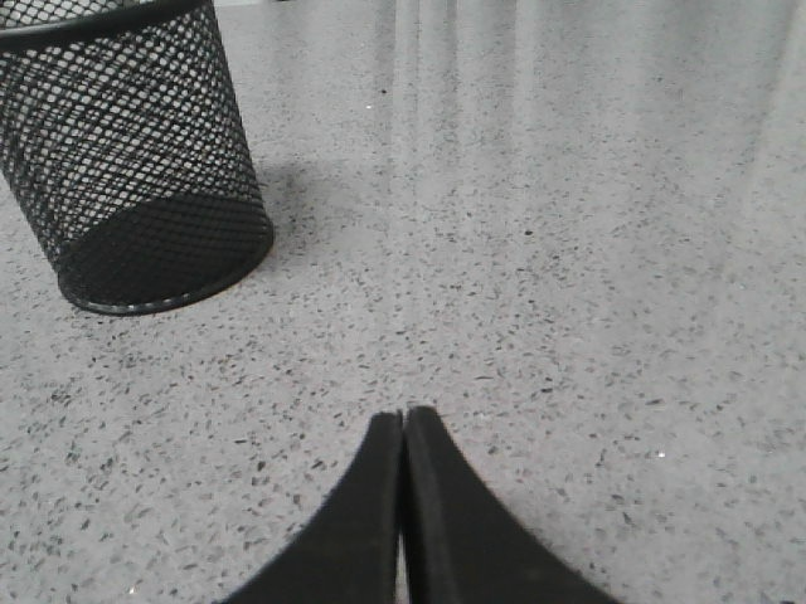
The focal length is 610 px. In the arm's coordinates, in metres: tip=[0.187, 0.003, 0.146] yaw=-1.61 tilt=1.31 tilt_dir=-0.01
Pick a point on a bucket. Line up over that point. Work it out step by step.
Bucket: at (127, 152)
Spot straight below the gripper: (430, 559)
Gap right in the image ~ -0.082 m
Gap up in the image ~ 0.103 m
Image right, in the arm's axes = (cos(yaw), sin(yaw)) = (cos(-1.61), sin(-1.61)) = (-0.039, -0.999)
Image up, in the arm's axes = (-sin(yaw), cos(yaw)) = (0.999, -0.039)
Move = gap right * image right + gap up * image up = -0.082 * (-0.039, -0.999) + 0.103 * (0.999, -0.039) = (0.106, 0.078) m
Target = tip + move = (0.187, 0.003) + (0.106, 0.078) = (0.293, 0.081) m
Distance to move = sqrt(0.106**2 + 0.078**2) = 0.132 m
Lined up to begin with (within 0.02 m)? 0.132 >= 0.02, so no
